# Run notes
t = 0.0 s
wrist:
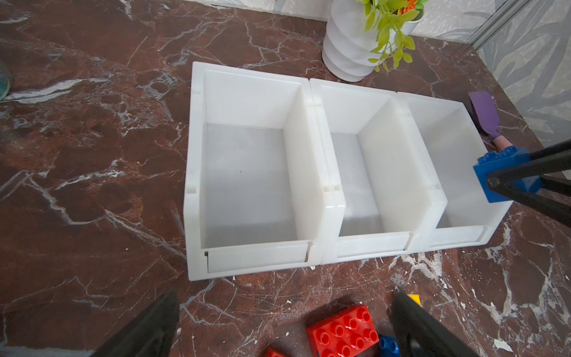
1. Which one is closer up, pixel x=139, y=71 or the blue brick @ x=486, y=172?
the blue brick @ x=486, y=172
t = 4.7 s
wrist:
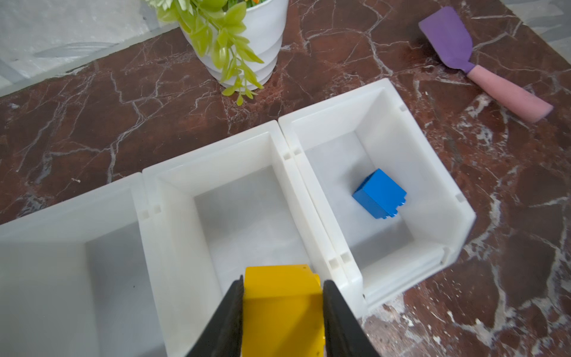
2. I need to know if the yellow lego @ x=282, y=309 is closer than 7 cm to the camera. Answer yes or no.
no
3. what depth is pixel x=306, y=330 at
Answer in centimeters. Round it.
9 cm
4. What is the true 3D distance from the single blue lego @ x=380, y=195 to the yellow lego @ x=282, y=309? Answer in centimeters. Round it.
17 cm
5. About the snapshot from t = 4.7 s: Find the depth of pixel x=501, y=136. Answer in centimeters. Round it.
28 cm
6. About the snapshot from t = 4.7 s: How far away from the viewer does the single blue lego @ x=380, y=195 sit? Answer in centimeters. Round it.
21 cm
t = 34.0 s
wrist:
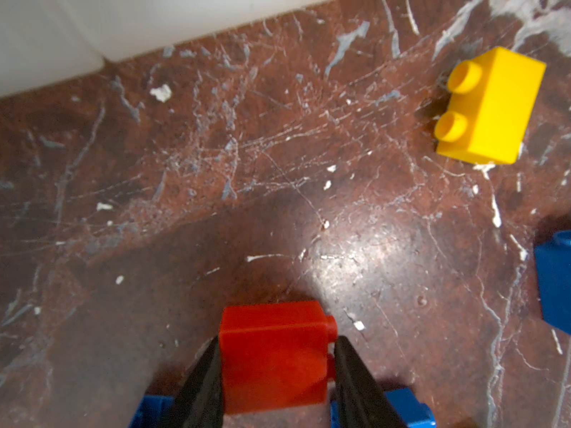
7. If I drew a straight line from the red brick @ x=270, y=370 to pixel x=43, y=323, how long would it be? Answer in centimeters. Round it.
9 cm
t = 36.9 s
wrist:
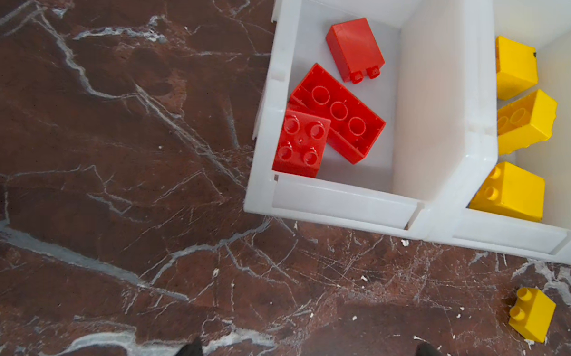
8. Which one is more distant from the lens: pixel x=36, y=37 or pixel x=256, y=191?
pixel x=36, y=37
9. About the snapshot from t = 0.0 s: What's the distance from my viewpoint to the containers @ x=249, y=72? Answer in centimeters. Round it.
23 cm
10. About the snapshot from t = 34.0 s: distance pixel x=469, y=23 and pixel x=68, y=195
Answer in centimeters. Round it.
16 cm
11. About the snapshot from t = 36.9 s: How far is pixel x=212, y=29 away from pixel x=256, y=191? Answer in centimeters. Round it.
13 cm
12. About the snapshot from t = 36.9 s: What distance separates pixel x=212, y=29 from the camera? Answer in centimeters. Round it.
24 cm
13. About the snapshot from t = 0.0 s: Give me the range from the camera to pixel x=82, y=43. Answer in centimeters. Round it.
28 cm
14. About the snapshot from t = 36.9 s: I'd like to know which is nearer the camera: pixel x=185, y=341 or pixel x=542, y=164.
pixel x=185, y=341
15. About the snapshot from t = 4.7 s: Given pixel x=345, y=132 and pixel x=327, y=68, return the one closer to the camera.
pixel x=345, y=132
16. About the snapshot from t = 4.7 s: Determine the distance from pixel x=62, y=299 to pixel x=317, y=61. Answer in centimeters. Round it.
38 cm
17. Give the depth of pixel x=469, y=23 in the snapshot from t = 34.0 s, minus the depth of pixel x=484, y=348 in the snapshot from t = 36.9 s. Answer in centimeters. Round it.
-14 cm
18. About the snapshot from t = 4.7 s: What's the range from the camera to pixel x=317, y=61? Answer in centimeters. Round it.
30 cm
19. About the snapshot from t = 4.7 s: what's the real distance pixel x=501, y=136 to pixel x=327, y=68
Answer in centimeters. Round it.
26 cm
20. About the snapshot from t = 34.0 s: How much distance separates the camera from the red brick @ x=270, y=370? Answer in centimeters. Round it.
9 cm
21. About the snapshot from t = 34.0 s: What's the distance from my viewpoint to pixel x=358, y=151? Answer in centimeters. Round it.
9 cm
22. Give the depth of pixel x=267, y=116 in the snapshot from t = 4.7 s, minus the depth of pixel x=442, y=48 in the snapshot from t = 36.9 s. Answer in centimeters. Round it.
7 cm
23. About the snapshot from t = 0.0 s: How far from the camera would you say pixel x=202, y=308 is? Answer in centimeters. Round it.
20 cm
